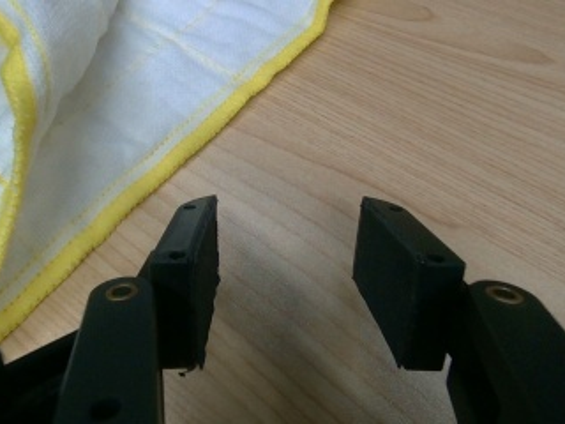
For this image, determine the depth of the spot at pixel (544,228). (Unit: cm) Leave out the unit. 13.0
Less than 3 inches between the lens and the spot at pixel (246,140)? No.
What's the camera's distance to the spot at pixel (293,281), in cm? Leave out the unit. 11.6
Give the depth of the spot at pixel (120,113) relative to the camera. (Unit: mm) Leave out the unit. 140
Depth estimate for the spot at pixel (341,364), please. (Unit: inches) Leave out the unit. 4.2
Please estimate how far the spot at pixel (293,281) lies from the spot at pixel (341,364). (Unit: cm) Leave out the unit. 2.6
